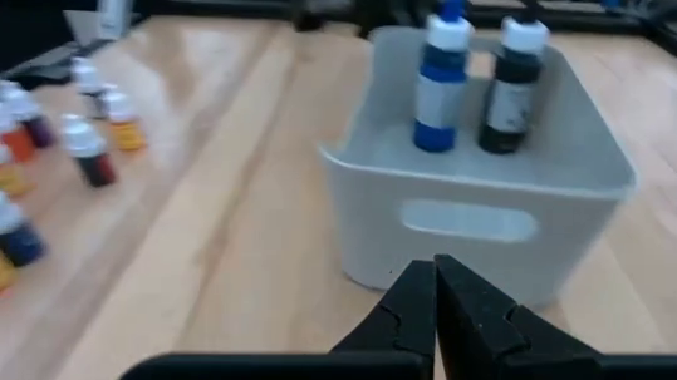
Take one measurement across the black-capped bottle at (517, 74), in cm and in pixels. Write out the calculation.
Actual span ≈ 10.5 cm
Endpoints: (500, 153), (532, 5)
Span in pixels = √((532 − 500)² + (153 − 5)²) = 151 px
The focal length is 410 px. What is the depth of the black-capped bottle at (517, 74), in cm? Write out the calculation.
Distance from the camera = focal length × actual span ÷ span in pixels = 410 × 10.5 ÷ 151 = 28.5 cm
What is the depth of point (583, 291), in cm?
22.5
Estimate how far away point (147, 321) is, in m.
0.196
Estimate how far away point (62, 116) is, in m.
0.344
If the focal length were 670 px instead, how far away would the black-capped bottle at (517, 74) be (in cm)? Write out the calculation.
Distance from the camera = focal length × actual span ÷ span in pixels = 670 × 10.5 ÷ 151 = 46.6 cm
